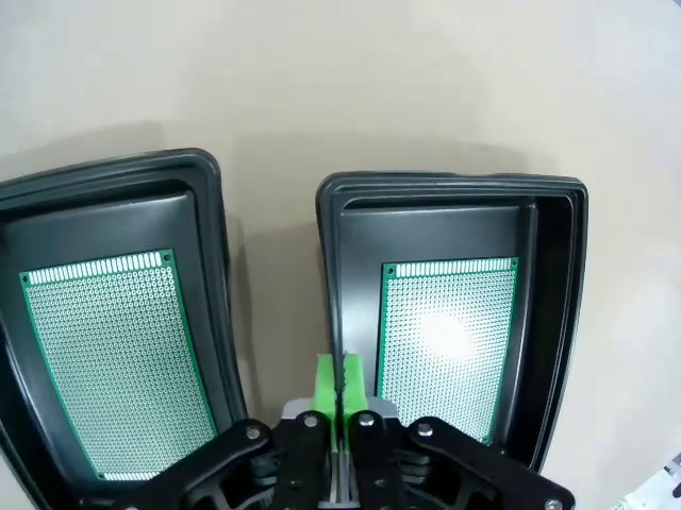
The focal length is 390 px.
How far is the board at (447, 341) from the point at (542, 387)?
63 millimetres
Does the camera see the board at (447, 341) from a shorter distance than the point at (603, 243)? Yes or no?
yes
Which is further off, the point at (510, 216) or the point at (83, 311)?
the point at (510, 216)
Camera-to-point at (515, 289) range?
175 millimetres
